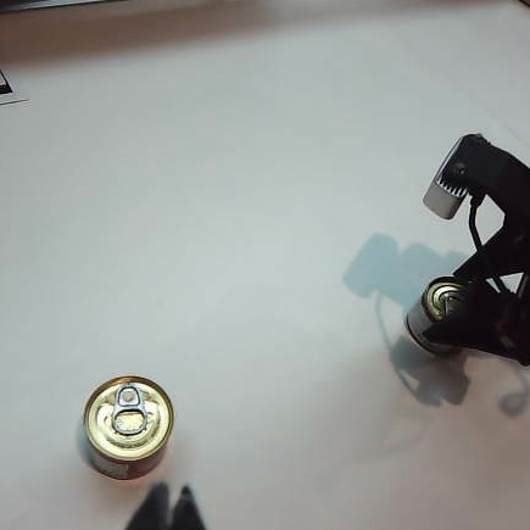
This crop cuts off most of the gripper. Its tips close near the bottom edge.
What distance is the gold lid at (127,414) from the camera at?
32.2 cm.
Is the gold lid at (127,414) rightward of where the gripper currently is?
No.
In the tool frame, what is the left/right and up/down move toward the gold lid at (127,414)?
Left by 5.0 cm, down by 14.3 cm.
